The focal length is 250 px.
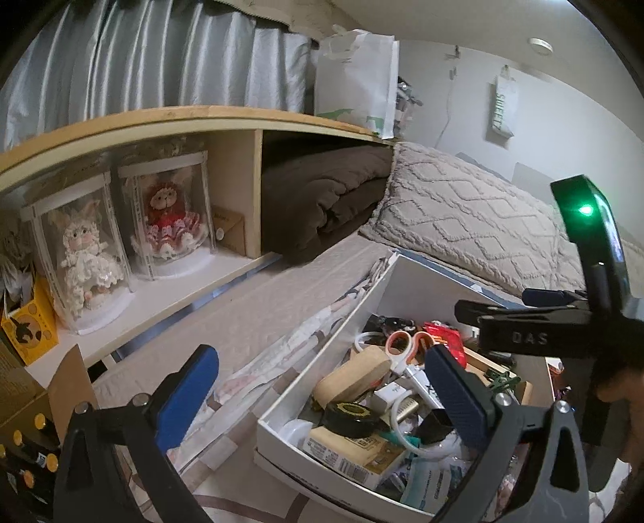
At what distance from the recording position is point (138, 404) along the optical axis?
0.060 meters

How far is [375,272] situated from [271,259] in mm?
214

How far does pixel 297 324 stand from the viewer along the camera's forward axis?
37.3 centimetres

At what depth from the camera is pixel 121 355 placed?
25.9 centimetres

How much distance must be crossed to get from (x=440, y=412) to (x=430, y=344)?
0.325ft

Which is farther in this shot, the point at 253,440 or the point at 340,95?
the point at 340,95

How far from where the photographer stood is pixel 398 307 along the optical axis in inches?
14.71

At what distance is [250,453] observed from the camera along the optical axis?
183 mm

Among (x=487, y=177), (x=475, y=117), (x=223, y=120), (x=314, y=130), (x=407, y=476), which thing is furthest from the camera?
(x=475, y=117)

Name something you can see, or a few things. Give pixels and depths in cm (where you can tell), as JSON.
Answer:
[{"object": "scissors", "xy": [402, 342], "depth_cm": 28.3}, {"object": "wooden shelf", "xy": [201, 117], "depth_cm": 24.8}, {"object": "folded brown blanket", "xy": [322, 200], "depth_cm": 44.8}, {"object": "cardboard box", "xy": [60, 386]}, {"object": "black tape roll", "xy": [350, 414], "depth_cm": 18.0}]

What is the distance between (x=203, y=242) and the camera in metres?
0.449

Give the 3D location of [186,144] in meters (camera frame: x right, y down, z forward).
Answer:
(-0.219, -0.219, 0.327)

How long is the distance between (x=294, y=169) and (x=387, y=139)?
48.6 centimetres

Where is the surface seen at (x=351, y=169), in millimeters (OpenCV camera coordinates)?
(74, -243, 523)

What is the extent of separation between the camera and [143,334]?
0.304 metres

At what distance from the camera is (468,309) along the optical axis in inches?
6.20

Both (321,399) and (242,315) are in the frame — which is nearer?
(321,399)

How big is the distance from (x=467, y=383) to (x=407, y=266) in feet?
0.951
